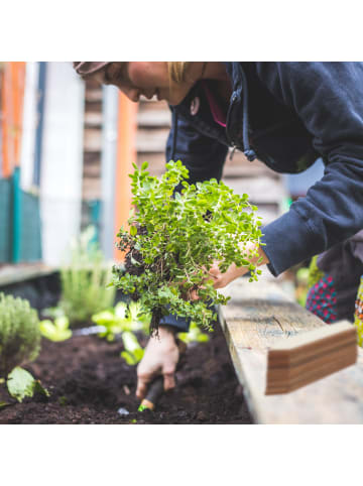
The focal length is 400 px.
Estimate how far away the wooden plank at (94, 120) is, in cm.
488.3
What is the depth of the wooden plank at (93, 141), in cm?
486.3
